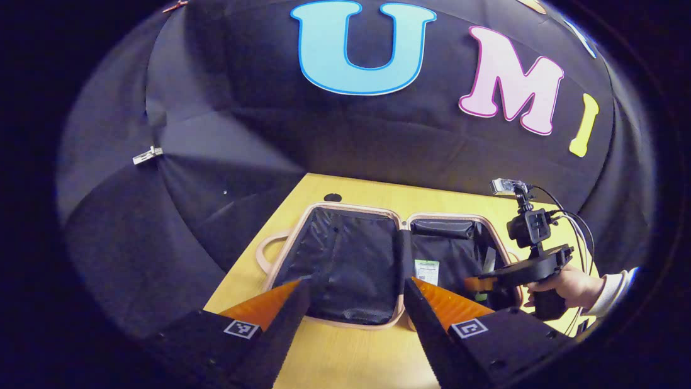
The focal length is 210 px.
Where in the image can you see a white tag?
(426,271)

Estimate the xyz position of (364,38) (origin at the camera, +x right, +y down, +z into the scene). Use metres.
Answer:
(0.036, -0.387, 0.311)

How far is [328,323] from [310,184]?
0.516 meters

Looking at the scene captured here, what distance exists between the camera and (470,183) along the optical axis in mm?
579

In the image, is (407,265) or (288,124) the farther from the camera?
(288,124)

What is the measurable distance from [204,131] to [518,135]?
3.119 feet

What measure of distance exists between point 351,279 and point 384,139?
0.410 meters

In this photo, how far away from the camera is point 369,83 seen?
0.393 m

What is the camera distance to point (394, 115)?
46.4 cm

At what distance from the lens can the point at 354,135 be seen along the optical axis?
21.11 inches

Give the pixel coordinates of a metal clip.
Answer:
(147, 155)

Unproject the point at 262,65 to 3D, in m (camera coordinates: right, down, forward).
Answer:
(-0.223, -0.376, 0.389)

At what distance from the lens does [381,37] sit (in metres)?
0.305

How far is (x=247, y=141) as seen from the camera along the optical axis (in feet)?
1.902

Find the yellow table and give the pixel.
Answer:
(343,362)

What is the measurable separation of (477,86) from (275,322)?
1.898 feet

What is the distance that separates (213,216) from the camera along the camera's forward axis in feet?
1.893

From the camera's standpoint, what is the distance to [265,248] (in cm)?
45.4

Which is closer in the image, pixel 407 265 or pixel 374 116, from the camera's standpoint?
pixel 407 265

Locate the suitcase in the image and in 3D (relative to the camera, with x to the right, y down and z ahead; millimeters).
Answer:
(343, 206), at (-4, 35, 499)

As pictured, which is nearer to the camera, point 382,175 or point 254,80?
point 254,80
